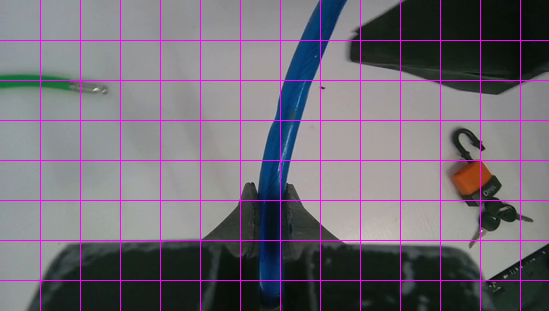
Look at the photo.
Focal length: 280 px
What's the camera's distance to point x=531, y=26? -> 122 mm
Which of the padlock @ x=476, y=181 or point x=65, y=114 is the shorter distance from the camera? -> point x=65, y=114
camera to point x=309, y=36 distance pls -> 116 mm
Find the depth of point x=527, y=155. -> 371 mm
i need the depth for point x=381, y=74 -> 344 mm
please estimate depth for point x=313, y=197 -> 313 mm
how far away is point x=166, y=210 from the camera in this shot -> 285 mm
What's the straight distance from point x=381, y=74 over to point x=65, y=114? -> 354 mm
